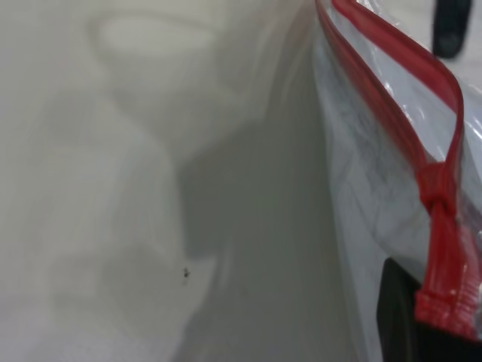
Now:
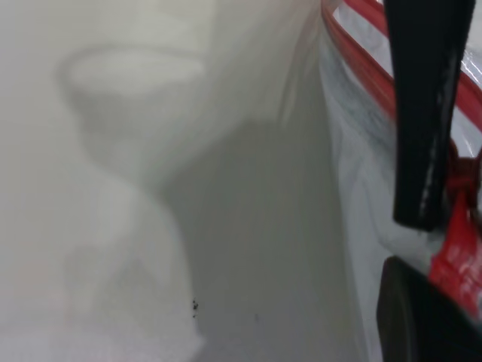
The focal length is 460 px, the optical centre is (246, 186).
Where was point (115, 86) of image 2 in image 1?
[120, 67]
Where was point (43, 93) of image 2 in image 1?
[51, 66]
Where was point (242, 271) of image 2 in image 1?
[230, 249]
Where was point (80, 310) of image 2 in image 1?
[74, 271]
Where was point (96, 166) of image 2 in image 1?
[98, 139]
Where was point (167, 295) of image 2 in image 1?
[158, 264]
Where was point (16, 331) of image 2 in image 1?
[10, 286]
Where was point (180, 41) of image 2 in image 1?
[184, 32]
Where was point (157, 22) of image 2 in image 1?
[163, 12]
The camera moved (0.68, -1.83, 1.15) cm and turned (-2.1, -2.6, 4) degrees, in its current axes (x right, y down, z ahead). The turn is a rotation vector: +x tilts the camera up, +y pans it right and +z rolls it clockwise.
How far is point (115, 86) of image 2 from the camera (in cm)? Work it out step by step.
Same point in image 1: (120, 67)
Lens distortion: small
Corrected for the turn = (120, 67) rotated by (2.1, 2.6, -4) degrees = (133, 59)
Shift in y = 59 - 86 = -27 px
Pixels from centre = 59 - 186 = -127 px
Depth = (focal length * move down - pixels from centre * move ahead) / shift = (460 * (-1.83) - (-127) * 1.15) / (-27) = (-841.8 - (-146.05)) / (-27) = -695.75 / (-27) = 25.8 cm
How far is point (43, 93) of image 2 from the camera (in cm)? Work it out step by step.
Same point in image 1: (51, 66)
Lens distortion: small
Corrected for the turn = (51, 66) rotated by (2.1, 2.6, -4) degrees = (65, 63)
Shift in y = 63 - 93 = -30 px
Pixels from centre = 63 - 186 = -123 px
Depth = (focal length * move down - pixels from centre * move ahead) / shift = (460 * (-1.83) - (-123) * 1.15) / (-30) = (-841.8 - (-141.45)) / (-30) = -700.35 / (-30) = 23.3 cm
